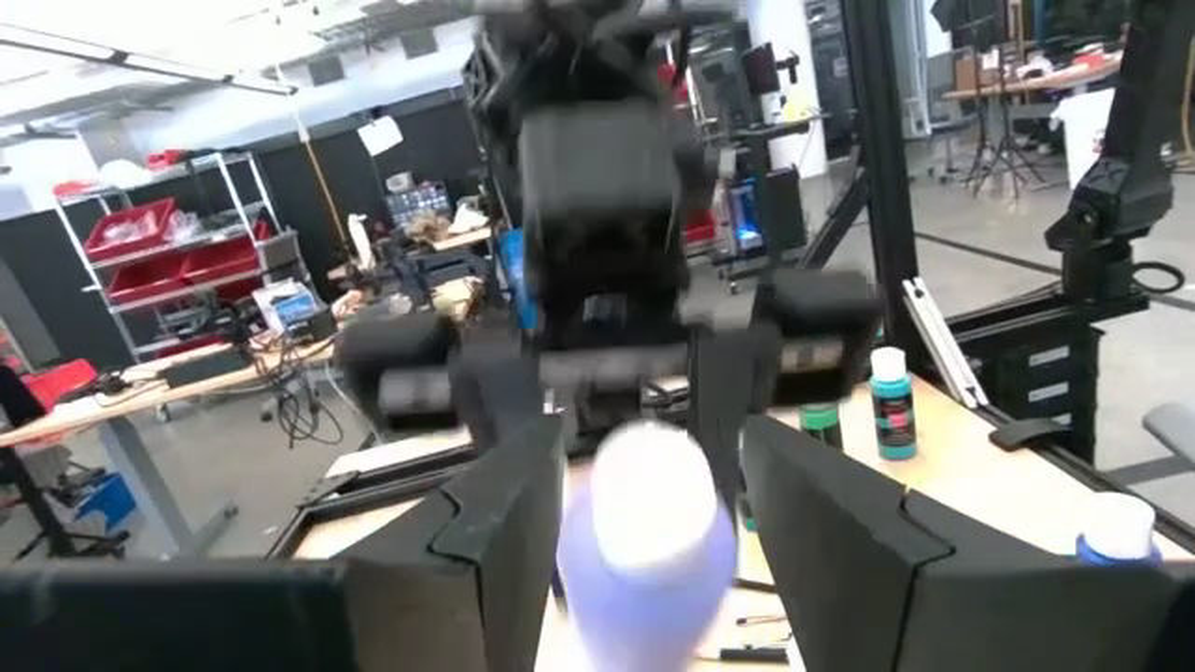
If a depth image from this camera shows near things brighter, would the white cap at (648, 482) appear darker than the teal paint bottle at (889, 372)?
no
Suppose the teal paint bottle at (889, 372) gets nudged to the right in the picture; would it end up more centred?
no
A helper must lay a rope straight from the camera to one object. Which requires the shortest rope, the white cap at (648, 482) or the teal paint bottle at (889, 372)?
the white cap
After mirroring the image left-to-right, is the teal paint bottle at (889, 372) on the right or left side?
left
